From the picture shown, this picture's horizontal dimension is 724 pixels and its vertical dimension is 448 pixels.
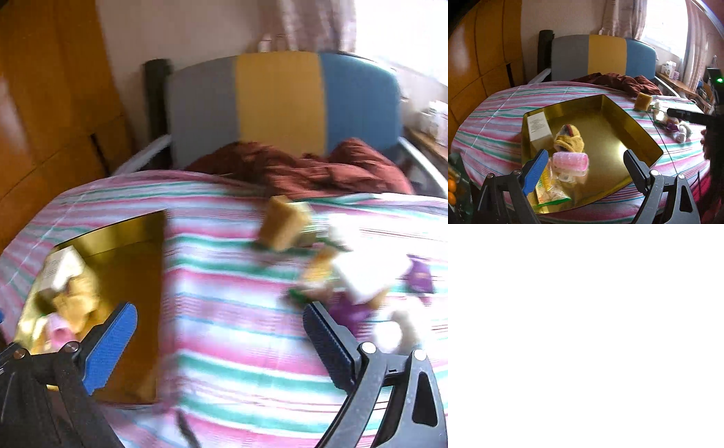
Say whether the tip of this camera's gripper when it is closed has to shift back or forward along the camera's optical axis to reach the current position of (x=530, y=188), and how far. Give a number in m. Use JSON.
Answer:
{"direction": "back", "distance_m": 0.068}

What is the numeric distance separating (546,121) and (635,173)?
233 mm

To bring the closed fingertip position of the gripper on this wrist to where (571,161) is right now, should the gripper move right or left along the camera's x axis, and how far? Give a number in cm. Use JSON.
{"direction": "left", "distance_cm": 2.5}

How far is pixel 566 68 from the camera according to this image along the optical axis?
949mm

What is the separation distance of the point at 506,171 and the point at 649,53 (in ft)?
4.563

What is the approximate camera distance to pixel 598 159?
0.235 meters

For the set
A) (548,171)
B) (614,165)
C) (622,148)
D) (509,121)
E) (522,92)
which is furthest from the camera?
(522,92)

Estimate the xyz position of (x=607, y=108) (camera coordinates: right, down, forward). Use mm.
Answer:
(76, -43, 359)

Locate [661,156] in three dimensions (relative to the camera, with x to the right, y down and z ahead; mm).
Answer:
(162, 76, 174)

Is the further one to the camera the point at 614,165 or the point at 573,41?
the point at 573,41

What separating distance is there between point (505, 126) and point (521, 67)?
1.189 meters

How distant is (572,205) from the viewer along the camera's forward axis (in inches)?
6.01

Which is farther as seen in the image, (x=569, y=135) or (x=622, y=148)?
(x=622, y=148)

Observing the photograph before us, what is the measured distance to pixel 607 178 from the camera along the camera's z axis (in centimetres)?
19.9

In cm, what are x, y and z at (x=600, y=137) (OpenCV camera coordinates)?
(4.2, 4.6, 28.6)

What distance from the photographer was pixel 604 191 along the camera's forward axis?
17.8 centimetres

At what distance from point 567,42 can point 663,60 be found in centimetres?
132.4

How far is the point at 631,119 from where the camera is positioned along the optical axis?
0.876 ft

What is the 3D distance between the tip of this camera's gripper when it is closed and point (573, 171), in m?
0.082

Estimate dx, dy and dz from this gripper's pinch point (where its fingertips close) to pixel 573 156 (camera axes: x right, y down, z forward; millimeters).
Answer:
(-23, 33, 60)

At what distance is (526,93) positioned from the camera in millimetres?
498

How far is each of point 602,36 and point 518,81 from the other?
1098mm

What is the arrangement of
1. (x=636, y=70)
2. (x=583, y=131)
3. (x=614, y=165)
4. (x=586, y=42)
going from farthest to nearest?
1. (x=636, y=70)
2. (x=586, y=42)
3. (x=583, y=131)
4. (x=614, y=165)

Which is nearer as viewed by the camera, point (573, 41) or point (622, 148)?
point (622, 148)

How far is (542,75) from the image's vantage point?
0.788 metres

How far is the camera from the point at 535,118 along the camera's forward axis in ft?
0.859

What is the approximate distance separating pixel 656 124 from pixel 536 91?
1.905 feet
